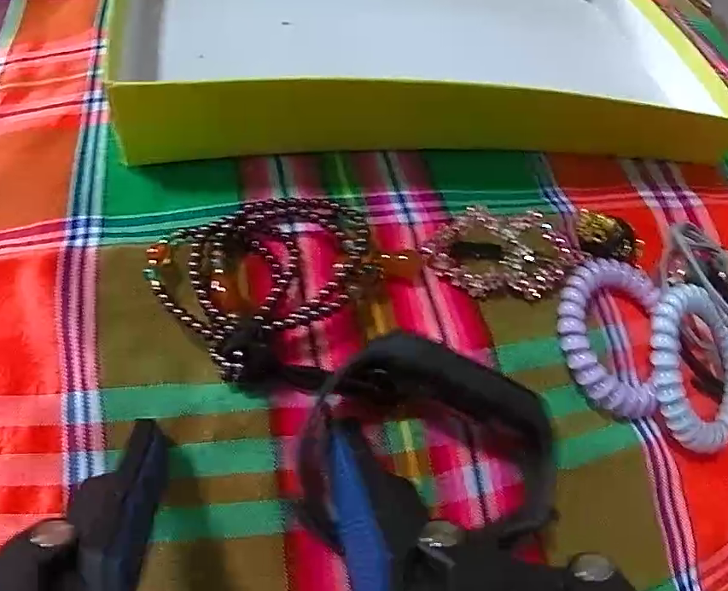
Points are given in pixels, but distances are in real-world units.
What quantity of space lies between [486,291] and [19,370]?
0.441ft

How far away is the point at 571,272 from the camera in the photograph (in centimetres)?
16.2

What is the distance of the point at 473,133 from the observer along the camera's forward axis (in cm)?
17.6

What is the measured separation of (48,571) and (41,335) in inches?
3.10

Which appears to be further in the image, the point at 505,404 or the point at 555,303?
the point at 555,303

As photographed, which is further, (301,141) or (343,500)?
(301,141)

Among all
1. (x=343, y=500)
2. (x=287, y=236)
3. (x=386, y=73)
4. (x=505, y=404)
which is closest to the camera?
(x=343, y=500)

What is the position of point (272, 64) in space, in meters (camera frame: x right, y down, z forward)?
(-0.032, -0.090, 0.188)

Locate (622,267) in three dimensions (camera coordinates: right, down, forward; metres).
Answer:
(0.090, -0.009, 0.166)

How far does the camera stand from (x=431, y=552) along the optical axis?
7.7 centimetres

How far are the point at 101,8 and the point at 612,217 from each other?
23.2 centimetres

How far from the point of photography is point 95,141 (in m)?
0.157

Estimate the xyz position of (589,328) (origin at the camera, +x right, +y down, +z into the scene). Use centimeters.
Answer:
(7.3, 1.0, 15.9)

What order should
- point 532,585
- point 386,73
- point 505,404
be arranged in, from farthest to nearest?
point 386,73 > point 505,404 > point 532,585

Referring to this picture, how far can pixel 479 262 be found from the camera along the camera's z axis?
0.158 meters

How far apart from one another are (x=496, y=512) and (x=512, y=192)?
109 millimetres

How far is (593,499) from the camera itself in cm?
13.2

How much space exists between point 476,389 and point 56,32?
0.727ft

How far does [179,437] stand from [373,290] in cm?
6.7

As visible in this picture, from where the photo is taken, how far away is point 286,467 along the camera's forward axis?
12.1 centimetres

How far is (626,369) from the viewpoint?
0.155 meters

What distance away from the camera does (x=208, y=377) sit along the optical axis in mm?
127

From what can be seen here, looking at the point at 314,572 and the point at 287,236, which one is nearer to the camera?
the point at 314,572
